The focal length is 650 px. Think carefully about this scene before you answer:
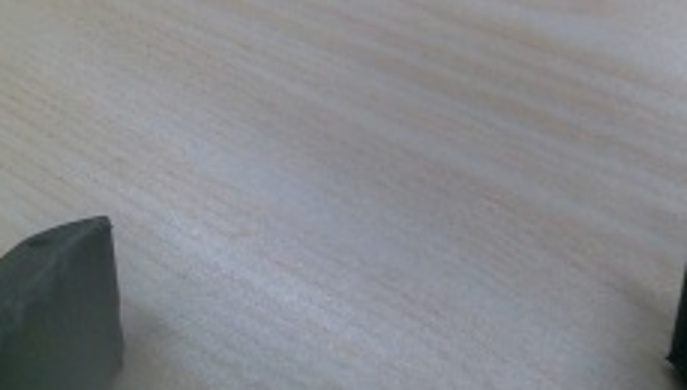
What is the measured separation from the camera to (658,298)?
0.108 metres

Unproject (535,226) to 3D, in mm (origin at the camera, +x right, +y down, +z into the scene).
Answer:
(34, 6, 114)

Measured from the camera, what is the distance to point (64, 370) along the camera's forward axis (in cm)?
7.2

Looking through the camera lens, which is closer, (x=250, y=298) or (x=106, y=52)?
(x=250, y=298)

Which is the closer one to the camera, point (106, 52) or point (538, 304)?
point (538, 304)

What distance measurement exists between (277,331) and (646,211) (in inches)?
2.68

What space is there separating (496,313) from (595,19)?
0.071 m

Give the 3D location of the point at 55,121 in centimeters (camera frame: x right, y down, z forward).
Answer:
(-5.5, -1.4, 12.4)

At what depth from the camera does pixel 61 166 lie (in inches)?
4.67

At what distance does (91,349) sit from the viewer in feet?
0.261

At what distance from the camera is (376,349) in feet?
0.336

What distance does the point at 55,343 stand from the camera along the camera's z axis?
7.0 cm

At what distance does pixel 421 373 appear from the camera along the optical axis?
10.1 cm

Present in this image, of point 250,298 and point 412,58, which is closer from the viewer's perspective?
point 250,298

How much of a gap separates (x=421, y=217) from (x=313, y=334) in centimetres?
2.8

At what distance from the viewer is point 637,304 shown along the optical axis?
0.352 ft

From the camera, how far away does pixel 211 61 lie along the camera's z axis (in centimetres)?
13.2

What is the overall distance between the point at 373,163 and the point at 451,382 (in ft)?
0.137

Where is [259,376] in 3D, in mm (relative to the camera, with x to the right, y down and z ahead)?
(-13, 28, 100)

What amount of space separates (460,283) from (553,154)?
0.107 feet

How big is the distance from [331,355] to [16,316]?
51 mm
